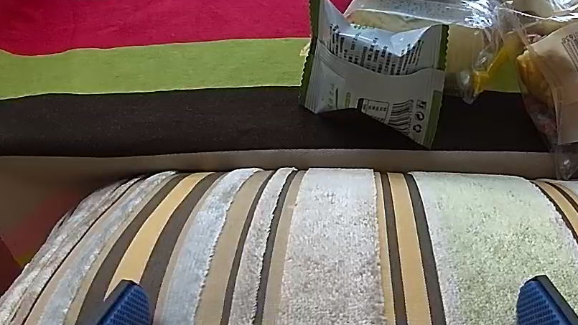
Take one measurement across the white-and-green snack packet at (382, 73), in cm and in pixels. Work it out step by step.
Real size: about 6.6 cm
Opposite edges: (307, 55), (443, 88)
Size in the image = sqrt((443 - 307)^2 + (88 - 55)^2) = 140 px
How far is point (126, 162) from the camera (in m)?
0.206
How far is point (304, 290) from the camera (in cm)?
11.7
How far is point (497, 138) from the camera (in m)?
0.213
